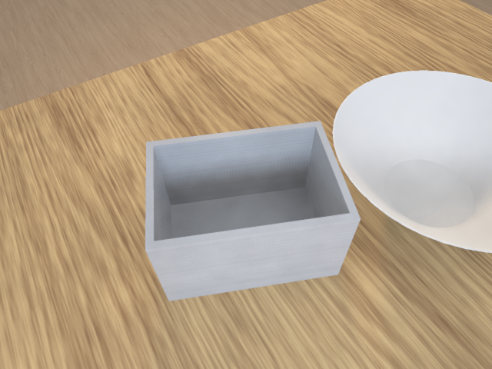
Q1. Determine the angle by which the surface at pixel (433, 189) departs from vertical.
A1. roughly 90 deg

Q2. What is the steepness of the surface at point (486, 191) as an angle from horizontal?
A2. roughly 45 deg

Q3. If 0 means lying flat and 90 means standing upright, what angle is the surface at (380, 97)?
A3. roughly 50 deg

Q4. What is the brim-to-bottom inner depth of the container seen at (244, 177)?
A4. roughly 6.5 centimetres

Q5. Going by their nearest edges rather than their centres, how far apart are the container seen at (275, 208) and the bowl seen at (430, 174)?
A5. roughly 0.6 centimetres

